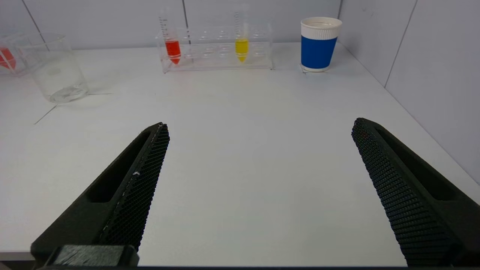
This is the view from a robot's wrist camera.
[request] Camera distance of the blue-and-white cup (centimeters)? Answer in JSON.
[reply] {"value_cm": 44.3}
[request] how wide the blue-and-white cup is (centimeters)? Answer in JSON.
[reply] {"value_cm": 6.4}
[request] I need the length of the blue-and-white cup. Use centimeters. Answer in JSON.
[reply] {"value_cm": 10.8}
